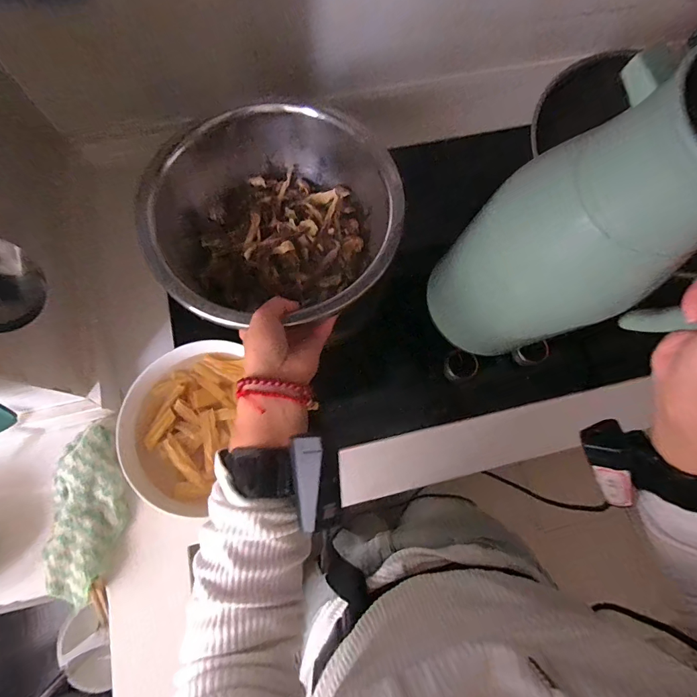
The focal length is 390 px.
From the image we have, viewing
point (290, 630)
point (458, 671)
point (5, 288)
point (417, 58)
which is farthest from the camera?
point (417, 58)

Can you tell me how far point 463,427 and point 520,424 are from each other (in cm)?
7.3

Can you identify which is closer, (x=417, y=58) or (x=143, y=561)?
(x=143, y=561)

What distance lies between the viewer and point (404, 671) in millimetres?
224

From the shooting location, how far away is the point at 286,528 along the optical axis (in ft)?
0.94

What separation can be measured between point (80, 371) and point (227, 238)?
9.82 inches

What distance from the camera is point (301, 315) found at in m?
0.37

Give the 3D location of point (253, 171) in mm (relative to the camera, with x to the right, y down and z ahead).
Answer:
(-123, -230, 500)

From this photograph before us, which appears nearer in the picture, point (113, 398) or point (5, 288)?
point (5, 288)

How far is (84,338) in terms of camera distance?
49.6 cm

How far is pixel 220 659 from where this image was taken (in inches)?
9.75

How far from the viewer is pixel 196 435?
1.515ft

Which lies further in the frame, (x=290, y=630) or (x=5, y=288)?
(x=5, y=288)

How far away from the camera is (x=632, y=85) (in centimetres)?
20.5

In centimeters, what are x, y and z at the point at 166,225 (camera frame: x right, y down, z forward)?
(-21.6, -14.5, 45.5)

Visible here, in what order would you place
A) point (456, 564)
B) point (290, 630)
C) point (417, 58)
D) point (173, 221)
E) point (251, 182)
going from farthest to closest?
point (417, 58)
point (251, 182)
point (173, 221)
point (456, 564)
point (290, 630)

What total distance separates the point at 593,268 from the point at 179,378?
0.45 meters

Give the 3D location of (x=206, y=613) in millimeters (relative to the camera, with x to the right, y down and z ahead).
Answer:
(-95, 177, 261)

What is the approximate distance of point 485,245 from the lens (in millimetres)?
367

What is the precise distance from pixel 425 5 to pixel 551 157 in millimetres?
500

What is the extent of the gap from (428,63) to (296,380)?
2.006 ft

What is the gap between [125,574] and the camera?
0.47 metres

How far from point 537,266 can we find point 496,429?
254 millimetres
